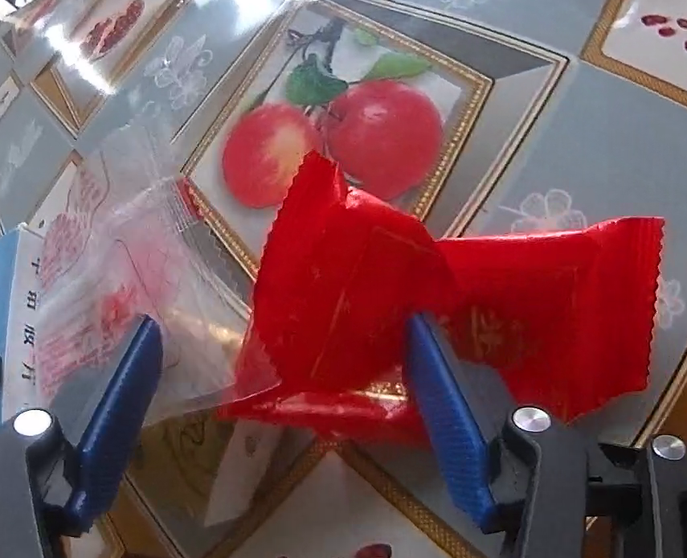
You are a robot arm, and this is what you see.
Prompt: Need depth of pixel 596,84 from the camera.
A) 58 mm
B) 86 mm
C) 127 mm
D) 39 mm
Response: C

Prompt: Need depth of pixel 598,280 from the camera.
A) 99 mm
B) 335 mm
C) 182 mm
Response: A

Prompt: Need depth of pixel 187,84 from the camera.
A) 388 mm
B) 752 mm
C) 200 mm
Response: C

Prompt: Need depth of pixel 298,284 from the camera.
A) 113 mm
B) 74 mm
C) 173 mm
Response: A

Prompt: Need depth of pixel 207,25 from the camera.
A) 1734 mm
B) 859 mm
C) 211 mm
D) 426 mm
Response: C

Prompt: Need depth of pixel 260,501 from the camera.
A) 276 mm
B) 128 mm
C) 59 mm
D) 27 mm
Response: B

